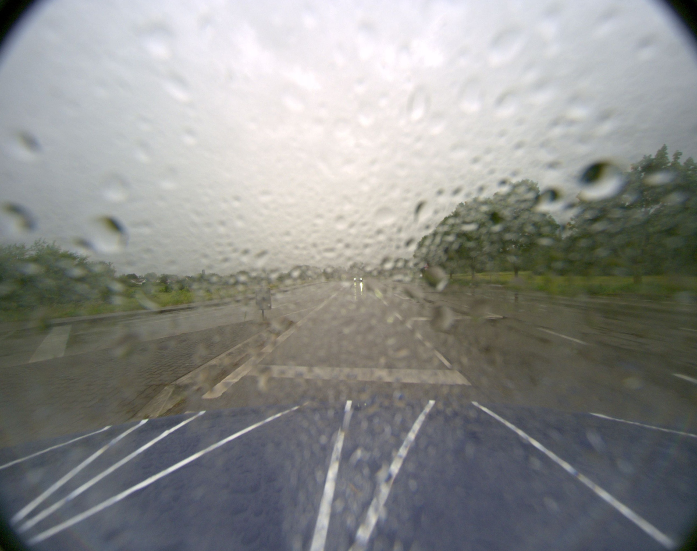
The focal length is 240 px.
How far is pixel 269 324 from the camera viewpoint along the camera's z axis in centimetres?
812

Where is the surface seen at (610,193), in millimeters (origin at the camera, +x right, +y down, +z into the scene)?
(18398, -5970, 17310)

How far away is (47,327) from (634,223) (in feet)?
110

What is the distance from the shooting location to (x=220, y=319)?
1079 centimetres

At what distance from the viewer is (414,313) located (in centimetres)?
1005

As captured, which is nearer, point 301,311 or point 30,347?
point 30,347

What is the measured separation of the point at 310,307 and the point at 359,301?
3.01 m

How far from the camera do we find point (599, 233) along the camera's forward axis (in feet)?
62.5

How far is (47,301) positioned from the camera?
57.2ft

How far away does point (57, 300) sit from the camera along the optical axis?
1723cm

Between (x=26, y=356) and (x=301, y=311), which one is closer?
(x=26, y=356)

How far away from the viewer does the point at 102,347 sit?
6838mm

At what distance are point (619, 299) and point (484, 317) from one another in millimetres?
12132

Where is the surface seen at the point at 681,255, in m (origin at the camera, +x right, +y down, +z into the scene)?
(47.22, -3.20, 34.91)

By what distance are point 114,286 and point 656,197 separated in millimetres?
42392

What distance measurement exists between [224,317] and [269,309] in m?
4.39

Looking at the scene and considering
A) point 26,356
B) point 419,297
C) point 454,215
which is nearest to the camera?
point 26,356

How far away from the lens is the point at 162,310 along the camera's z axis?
52.5 feet

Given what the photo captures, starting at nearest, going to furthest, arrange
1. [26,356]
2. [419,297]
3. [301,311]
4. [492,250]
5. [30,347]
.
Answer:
[26,356] → [30,347] → [301,311] → [419,297] → [492,250]

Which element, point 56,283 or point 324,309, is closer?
point 324,309

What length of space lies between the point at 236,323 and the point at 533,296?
22.3 m

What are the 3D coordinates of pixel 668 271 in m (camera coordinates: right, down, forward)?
(46.84, -1.07, 36.00)

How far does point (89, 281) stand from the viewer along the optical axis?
756 inches
